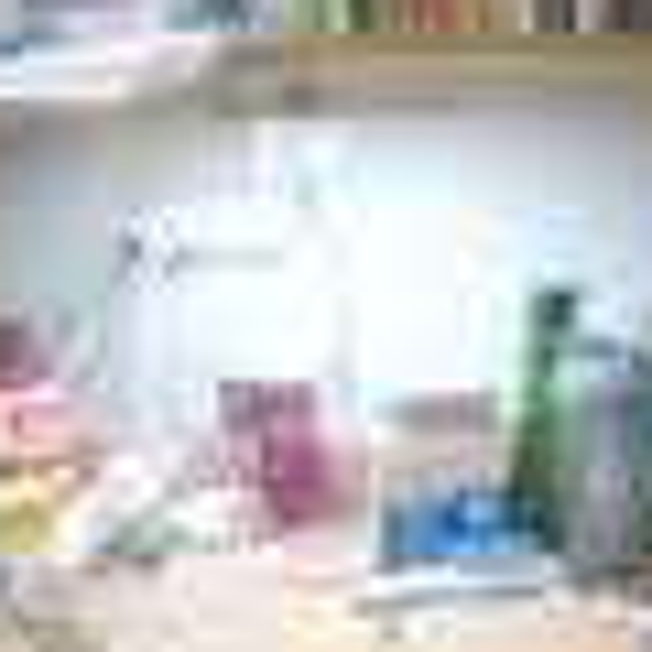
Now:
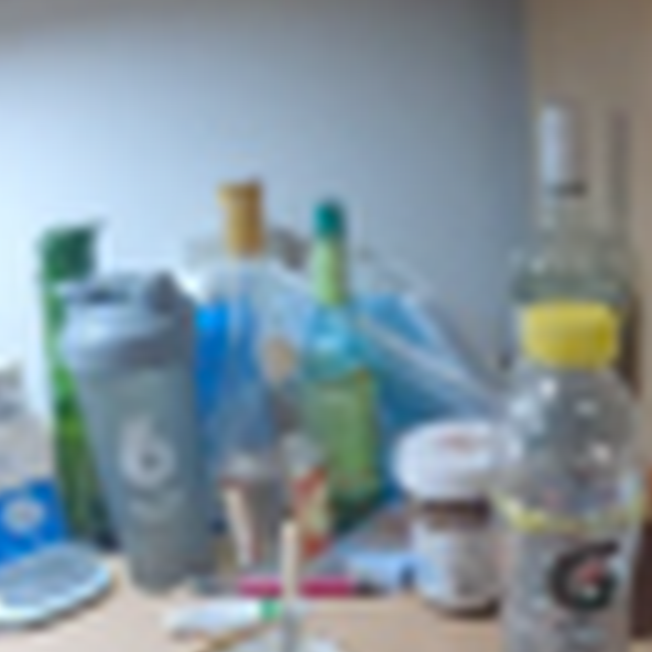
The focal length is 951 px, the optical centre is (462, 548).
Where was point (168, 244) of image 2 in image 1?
[616, 310]
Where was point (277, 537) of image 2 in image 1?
out of view
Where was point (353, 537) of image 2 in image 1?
out of view
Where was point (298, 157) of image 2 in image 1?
out of view
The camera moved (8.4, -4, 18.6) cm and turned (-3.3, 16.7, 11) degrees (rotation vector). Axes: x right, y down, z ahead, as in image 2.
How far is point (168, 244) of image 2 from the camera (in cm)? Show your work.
Match in image 1: (616, 310)
Lens distortion: too large to triangulate
Depth ≈ 83.3 cm
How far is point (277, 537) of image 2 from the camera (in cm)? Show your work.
Match in image 1: out of view, so can't triangulate
Depth ≈ 66.6 cm
